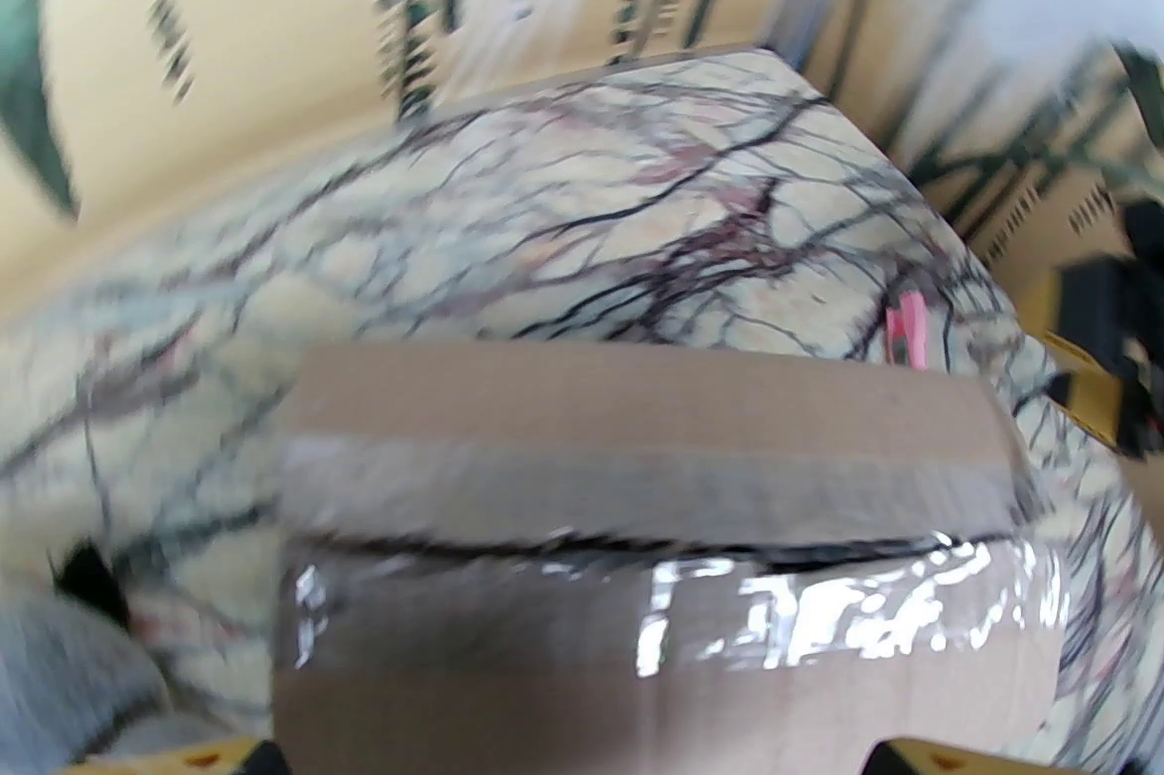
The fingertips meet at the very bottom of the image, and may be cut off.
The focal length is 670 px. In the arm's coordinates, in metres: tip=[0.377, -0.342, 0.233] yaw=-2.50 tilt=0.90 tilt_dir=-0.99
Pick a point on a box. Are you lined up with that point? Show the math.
Box: at (589, 586)
Spot straight below the gripper: (523, 757)
Offset right in the image ≈ 0.015 m
Offset up in the image ≈ 0.038 m
Image right, in the arm's axes = (cos(yaw), sin(yaw)) = (cos(-2.50), sin(-2.50)) = (-0.801, -0.598)
Image up, in the arm's axes = (-sin(yaw), cos(yaw)) = (0.598, -0.801)
Move = offset right * image right + offset up * image up = 0.015 * (-0.801, -0.598) + 0.038 * (0.598, -0.801) = (0.011, -0.039) m
New position = tip + move = (0.377, -0.342) + (0.011, -0.039) = (0.388, -0.381) m
Distance to move = sqrt(0.011^2 + (-0.039)^2) = 0.041 m
Lined up (within 0.02 m)? 0.041 >= 0.02, so no
